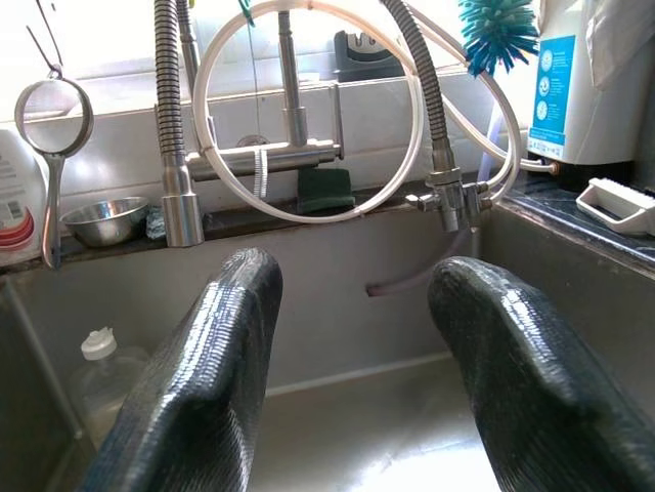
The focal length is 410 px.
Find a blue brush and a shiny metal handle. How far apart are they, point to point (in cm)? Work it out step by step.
Blue brush: at (498, 31), depth ~ 32.4 cm
Shiny metal handle: at (51, 240), depth ~ 41.8 cm
Offset in the image plane ~ 45.4 cm
Depth offset = 41.8 - 32.4 = 9.4 cm
Distance = sqrt(offset in the image plane**2 + depth offset**2) = sqrt(45.4**2 + 9.4**2) = 46.4 cm
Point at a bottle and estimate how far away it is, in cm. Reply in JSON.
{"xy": [103, 381], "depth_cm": 40.1}
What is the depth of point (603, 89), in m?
0.374
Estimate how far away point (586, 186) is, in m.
0.424
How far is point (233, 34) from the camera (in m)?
0.395
